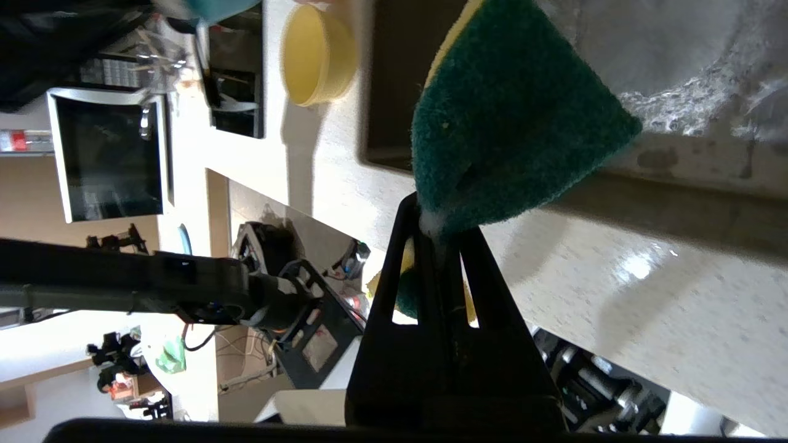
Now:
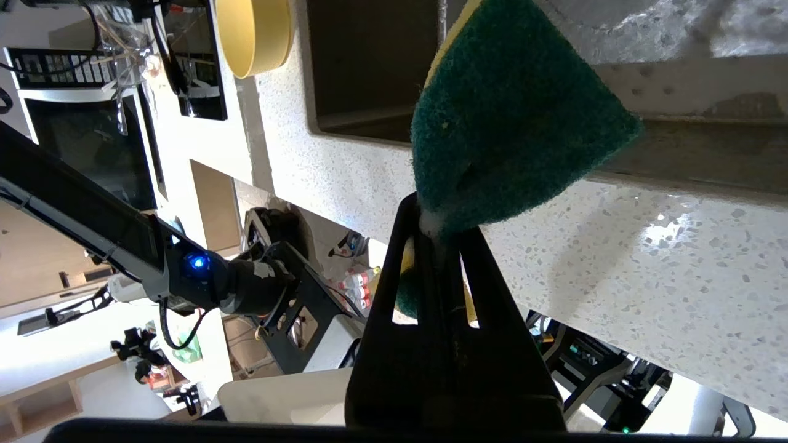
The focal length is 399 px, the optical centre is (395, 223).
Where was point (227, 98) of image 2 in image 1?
[268, 117]
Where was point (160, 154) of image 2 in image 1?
[173, 161]
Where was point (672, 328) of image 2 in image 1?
[711, 370]
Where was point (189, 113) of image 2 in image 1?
[220, 127]
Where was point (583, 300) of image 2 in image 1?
[628, 339]
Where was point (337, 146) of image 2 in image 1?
[387, 178]
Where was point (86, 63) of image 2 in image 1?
[117, 67]
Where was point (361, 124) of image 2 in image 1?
[404, 159]
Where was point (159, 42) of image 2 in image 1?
[198, 56]
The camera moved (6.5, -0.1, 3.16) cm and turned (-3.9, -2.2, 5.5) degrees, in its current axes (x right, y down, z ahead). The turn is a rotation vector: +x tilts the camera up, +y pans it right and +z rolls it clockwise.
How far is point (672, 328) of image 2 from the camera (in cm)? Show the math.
Same point in image 1: (711, 370)
Lens distortion: small
With the camera's turn undone = (711, 370) rotated by (3.9, 2.2, -5.5) degrees = (742, 312)
Shift in x = 742 − 672 = 70 px
Pixels from centre = 742 − 395 = 347 px
Depth = (focal length × move right − pixels from centre × move ahead) ÷ shift = (399 × 6.5 − 347 × 3.16) ÷ 70 = (2593.5 − 1096.52) ÷ 70 = 1496.98 ÷ 70 = 21.4 cm
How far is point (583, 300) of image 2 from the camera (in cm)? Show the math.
Same point in image 1: (628, 339)
Lens distortion: small
With the camera's turn undone = (628, 339) rotated by (3.9, 2.2, -5.5) degrees = (654, 289)
Shift in x = 654 − 583 = 71 px
Pixels from centre = 654 − 395 = 259 px
Depth = (focal length × move right − pixels from centre × move ahead) ÷ shift = (399 × 6.5 − 259 × 3.16) ÷ 71 = (2593.5 − 818.44) ÷ 71 = 1775.06 ÷ 71 = 25.0 cm
